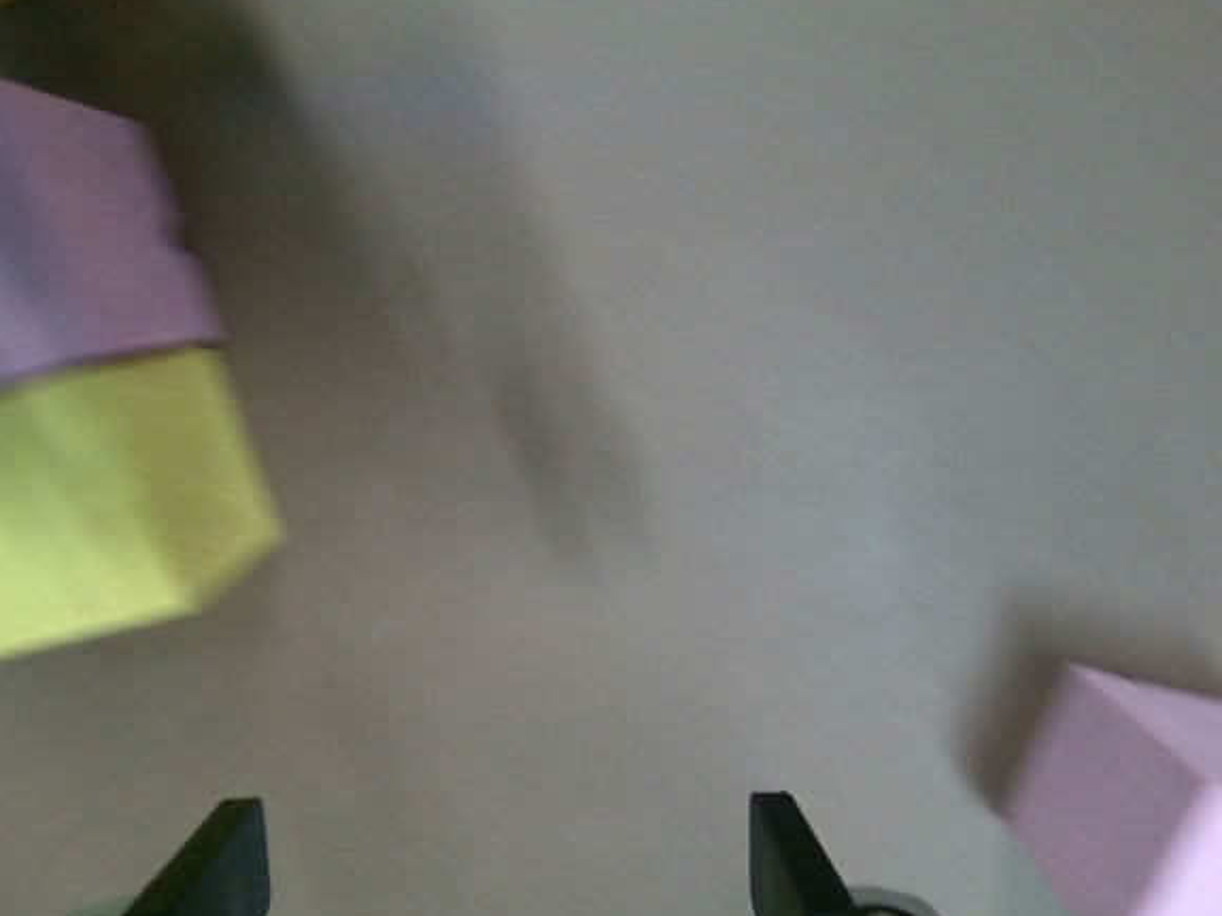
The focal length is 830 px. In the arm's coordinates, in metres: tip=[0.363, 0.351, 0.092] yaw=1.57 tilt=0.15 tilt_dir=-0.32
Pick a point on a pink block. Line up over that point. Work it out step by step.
Pink block: pixel (1138, 827)
Spot straight below the gripper: (540, 618)
Gap right in the picture ~ 0.159 m
Gap up in the picture ~ -0.039 m
Picture right, in the arm's axes = (cos(yaw), sin(yaw)) = (cos(1.57), sin(1.57)) = (0.001, 1.000)
Picture up, in the arm's axes = (-sin(yaw), cos(yaw)) = (-1.000, 0.001)
Move = gap right * picture right + gap up * picture up = 0.159 * (0.001, 1.000) + (-0.039) * (-1.000, 0.001) = (0.039, 0.159) m
Goal = tip + move = (0.363, 0.351) + (0.039, 0.159) = (0.402, 0.510) m
Distance to move = sqrt(0.039**2 + 0.159**2) = 0.164 m
Lined up already (within 0.02 m)? 0.164 >= 0.02, so no
